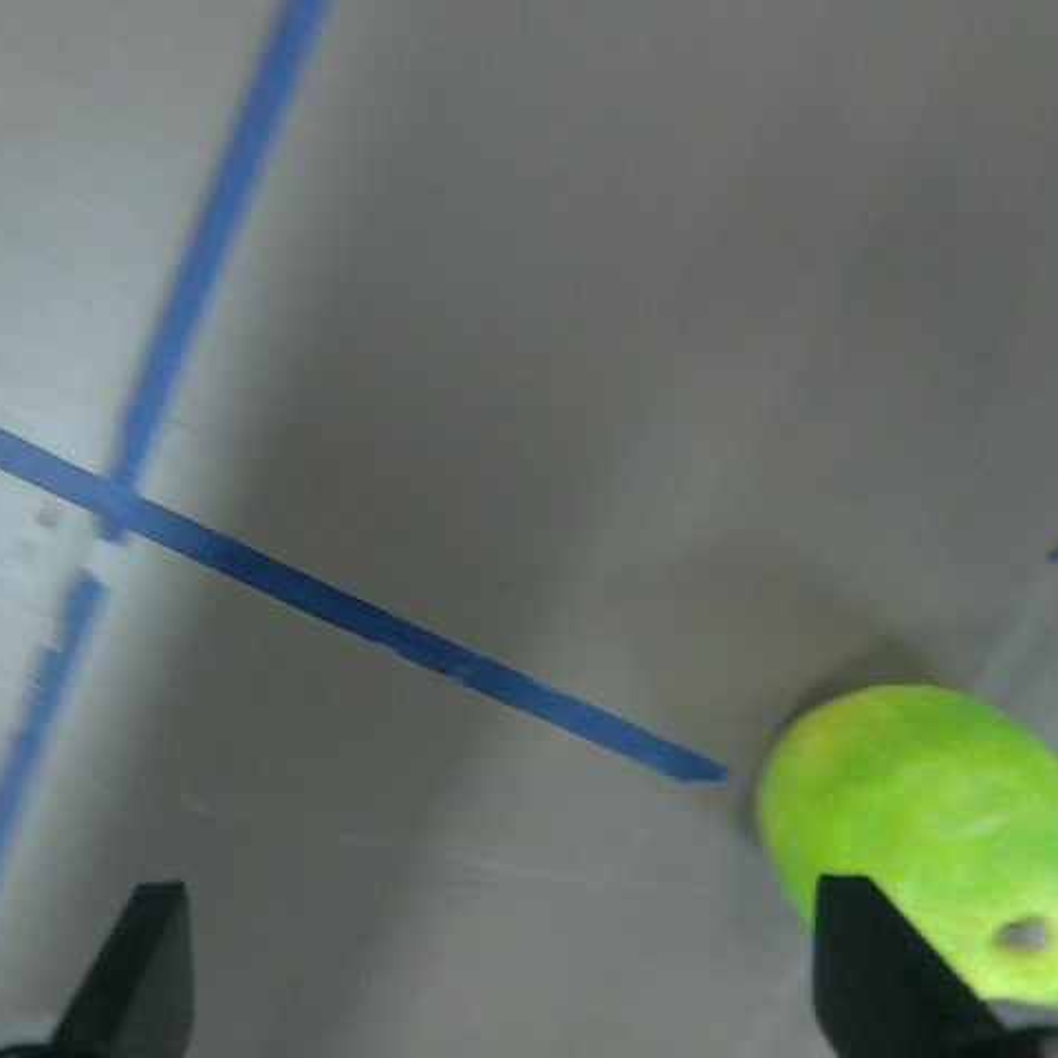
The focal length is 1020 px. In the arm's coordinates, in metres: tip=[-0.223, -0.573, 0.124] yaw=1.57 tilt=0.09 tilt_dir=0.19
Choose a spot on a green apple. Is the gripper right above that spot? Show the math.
Green apple: pixel (911, 787)
Going straight down, the gripper lands at: (455, 645)
Error right in the picture ≈ 0.108 m
Error up in the picture ≈ -0.023 m
Picture right, in the arm's axes = (cos(yaw), sin(yaw)) = (cos(1.57), sin(1.57)) = (0.001, 1.000)
Picture up, in the arm's axes = (-sin(yaw), cos(yaw)) = (-1.000, 0.001)
Move = error right × picture right + error up × picture up = 0.108 × (0.001, 1.000) + (-0.023) × (-1.000, 0.001) = (0.023, 0.108) m
New position = tip + move = (-0.223, -0.573) + (0.023, 0.108) = (-0.200, -0.465) m
Distance to move = √(0.023² + 0.108²) = 0.110 m
Lined up (within 0.02 m)? 0.110 ≥ 0.02, so no
